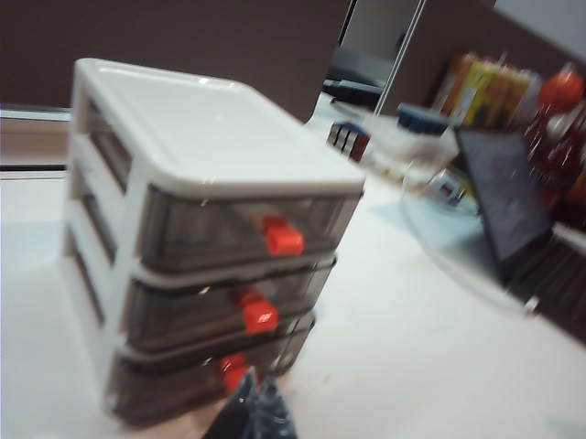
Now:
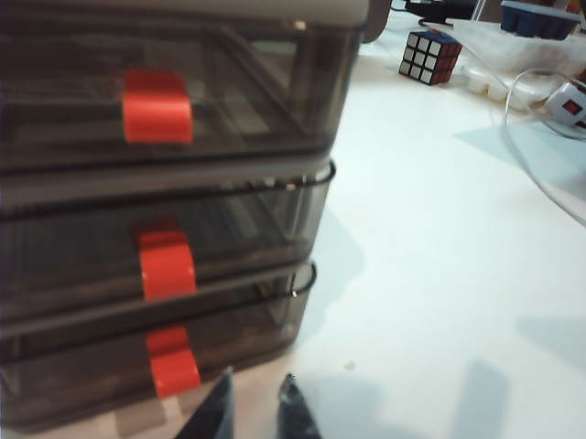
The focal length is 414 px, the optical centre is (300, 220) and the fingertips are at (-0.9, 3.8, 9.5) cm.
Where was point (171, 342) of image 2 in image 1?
[236, 362]
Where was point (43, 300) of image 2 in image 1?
[181, 336]
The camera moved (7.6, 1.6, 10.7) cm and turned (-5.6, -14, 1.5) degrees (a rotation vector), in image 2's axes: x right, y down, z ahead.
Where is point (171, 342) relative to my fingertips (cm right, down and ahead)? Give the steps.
Same point in image 1: (236, 362)
Lens distortion: small
Corrected for the turn = (236, 362) rotated by (5.6, 14, -1.5) degrees = (341, 317)
Disparity in x = 341 - 171 = 170 px
Pixels from centre = 341 - 300 = 41 px
Depth = (focal length * move right - pixels from centre * move ahead) / disparity = (414 * 7.6 - 41 * 10.7) / 170 = (3146.4 - 438.7) / 170 = 2707.7 / 170 = 15.9 cm
Right of the camera = (x - centre x) * depth / focal length = (171 - 300) * 15.9 / 414 = -5.0 cm
Down from the camera = (y - centre y) * depth / focal length = (342 - 220) * 15.9 / 414 = 4.7 cm
Offset = (right, down, depth) - fingertips = (-5.0, 4.7, 15.9) - (-0.9, 3.8, 9.5) = (-4.1, 0.9, 6.4) cm
Would closing now pinch that exact spot? no
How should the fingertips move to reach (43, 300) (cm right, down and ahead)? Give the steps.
Same point in image 1: (181, 336)
Lens distortion: small
Corrected for the turn = (181, 336) rotated by (5.6, 14, -1.5) degrees = (289, 291)
Disparity in x = 289 - 43 = 246 px
Pixels from centre = 289 - 300 = -11 px
Depth = (focal length * move right - pixels from centre * move ahead) / disparity = (414 * 7.6 - (-11) * 10.7) / 246 = (3146.4 - (-117.7)) / 246 = 3264.1 / 246 = 13.3 cm
Right of the camera = (x - centre x) * depth / focal length = (43 - 300) * 13.3 / 414 = -8.3 cm
Down from the camera = (y - centre y) * depth / focal length = (300 - 220) * 13.3 / 414 = 2.6 cm
Offset = (right, down, depth) - fingertips = (-8.3, 2.6, 13.3) - (-0.9, 3.8, 9.5) = (-7.4, -1.2, 3.8) cm
Would closing now pinch that exact spot? no
